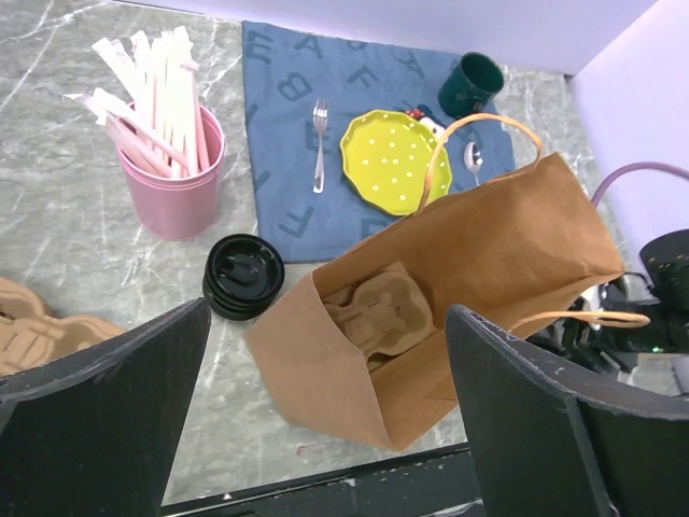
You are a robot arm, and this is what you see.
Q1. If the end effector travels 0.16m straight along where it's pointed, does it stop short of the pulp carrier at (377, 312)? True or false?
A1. true

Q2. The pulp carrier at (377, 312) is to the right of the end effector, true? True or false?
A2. true

